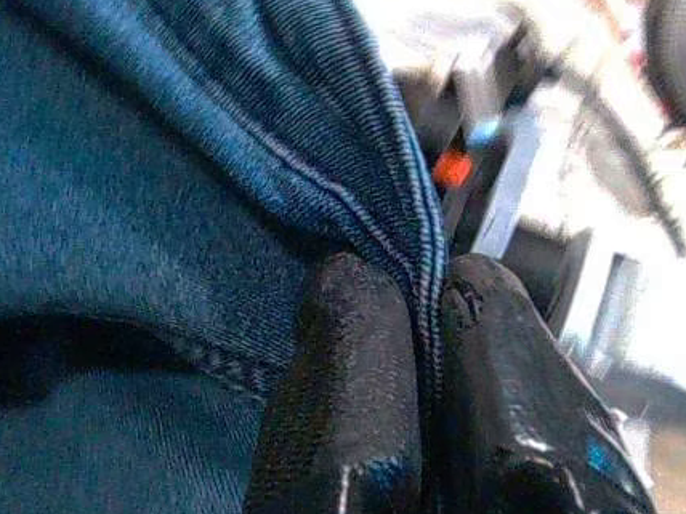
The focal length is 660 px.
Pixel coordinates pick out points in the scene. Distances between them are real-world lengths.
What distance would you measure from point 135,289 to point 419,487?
0.200 feet

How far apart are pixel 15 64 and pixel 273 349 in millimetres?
63

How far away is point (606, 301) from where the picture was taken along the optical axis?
0.206m

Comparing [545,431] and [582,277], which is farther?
[582,277]

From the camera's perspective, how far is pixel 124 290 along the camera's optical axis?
106 mm

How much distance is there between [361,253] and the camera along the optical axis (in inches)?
3.61

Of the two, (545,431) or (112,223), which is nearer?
(545,431)

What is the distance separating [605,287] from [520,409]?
0.523 ft

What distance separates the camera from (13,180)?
0.105 metres

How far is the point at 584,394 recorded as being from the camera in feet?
0.216

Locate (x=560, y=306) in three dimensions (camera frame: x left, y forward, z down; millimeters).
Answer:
(-69, 206, 16)

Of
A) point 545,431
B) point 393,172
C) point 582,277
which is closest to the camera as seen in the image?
point 545,431

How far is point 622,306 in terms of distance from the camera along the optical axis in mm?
207

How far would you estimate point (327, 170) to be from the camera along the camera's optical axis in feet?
0.316

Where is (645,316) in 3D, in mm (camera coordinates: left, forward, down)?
(-98, 208, 19)

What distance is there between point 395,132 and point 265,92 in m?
0.023

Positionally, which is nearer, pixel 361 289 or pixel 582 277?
pixel 361 289

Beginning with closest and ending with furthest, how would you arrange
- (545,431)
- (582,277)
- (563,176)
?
(545,431) < (582,277) < (563,176)

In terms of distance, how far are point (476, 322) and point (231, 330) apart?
0.154ft

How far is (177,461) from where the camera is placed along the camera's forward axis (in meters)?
0.112

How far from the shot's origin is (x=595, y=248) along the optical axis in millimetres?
208

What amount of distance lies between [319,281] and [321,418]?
25mm

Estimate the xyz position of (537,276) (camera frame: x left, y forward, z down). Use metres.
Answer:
(-0.063, 0.209, 0.006)
